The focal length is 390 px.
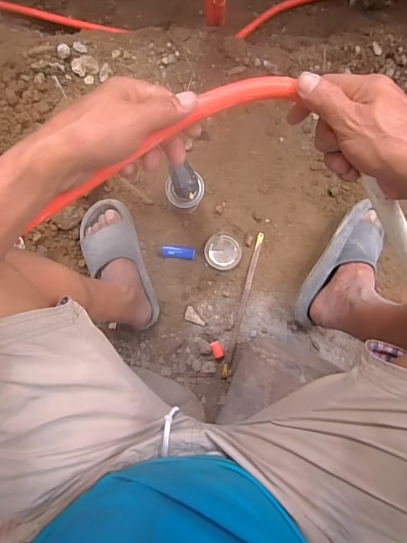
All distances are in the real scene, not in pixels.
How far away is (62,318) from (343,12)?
1045 millimetres

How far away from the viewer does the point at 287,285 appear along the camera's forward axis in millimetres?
817

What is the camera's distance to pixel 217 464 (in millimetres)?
438

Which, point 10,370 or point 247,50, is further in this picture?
point 247,50

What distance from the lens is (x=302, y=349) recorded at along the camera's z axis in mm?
784

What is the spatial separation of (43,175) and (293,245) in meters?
0.625

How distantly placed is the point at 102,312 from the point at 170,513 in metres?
0.357

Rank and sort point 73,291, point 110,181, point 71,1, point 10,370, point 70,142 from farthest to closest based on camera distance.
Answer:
1. point 71,1
2. point 110,181
3. point 73,291
4. point 10,370
5. point 70,142

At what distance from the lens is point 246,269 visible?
2.705ft

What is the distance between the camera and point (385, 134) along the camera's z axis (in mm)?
303

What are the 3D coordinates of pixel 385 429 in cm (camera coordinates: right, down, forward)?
(17.0, 14.8, 38.5)

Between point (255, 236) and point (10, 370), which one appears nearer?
point (10, 370)

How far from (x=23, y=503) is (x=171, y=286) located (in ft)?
1.592

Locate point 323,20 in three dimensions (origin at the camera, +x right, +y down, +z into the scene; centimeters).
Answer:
(31.1, -65.2, 99.8)

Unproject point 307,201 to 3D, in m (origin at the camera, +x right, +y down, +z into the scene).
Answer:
(0.217, -0.149, 0.828)

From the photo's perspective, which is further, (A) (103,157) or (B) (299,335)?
(B) (299,335)

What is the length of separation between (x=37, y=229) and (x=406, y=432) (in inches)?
27.51

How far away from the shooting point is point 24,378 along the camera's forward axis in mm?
387

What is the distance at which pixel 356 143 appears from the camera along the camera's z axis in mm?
316

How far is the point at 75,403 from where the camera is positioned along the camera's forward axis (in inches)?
16.89

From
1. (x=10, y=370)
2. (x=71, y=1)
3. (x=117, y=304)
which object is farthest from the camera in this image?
(x=71, y=1)

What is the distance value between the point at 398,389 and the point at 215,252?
18.87 inches

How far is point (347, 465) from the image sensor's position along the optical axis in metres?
0.406
